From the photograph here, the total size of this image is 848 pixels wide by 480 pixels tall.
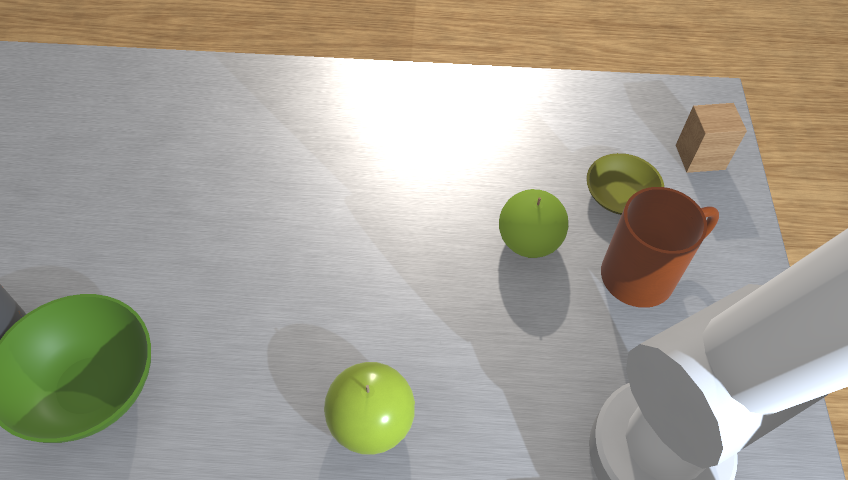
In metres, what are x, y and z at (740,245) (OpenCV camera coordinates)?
(0.333, 0.006, 0.785)

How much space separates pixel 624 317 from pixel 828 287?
1.255 feet

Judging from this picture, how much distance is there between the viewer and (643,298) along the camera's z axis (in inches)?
28.59

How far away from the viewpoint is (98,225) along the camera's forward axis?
784mm

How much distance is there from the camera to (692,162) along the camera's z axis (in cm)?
82.4

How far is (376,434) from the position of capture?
60.5cm

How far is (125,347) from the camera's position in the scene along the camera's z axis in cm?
69.3

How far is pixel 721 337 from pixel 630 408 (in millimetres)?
209

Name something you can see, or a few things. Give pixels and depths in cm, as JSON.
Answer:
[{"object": "mug", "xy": [663, 229], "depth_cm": 74.4}]

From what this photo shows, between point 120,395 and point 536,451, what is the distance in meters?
0.38

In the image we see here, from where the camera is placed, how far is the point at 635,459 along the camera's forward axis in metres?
0.62

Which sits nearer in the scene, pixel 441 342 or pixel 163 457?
pixel 163 457

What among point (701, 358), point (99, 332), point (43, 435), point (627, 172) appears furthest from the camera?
point (627, 172)

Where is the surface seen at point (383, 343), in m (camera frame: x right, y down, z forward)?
(-0.039, 0.099, 0.714)

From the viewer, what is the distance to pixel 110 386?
680 mm

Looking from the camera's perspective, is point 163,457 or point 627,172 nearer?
point 163,457

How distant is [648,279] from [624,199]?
0.457ft

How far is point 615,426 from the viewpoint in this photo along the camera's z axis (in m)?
0.64
